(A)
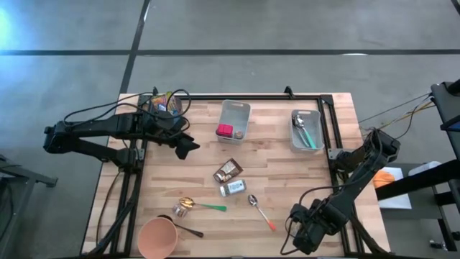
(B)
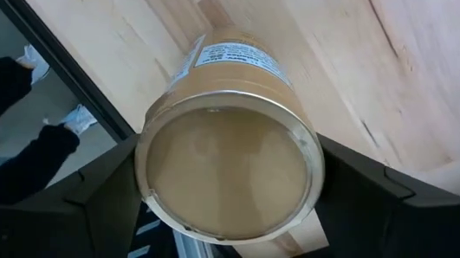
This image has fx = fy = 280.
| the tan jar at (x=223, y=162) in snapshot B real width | 5.7 cm. |
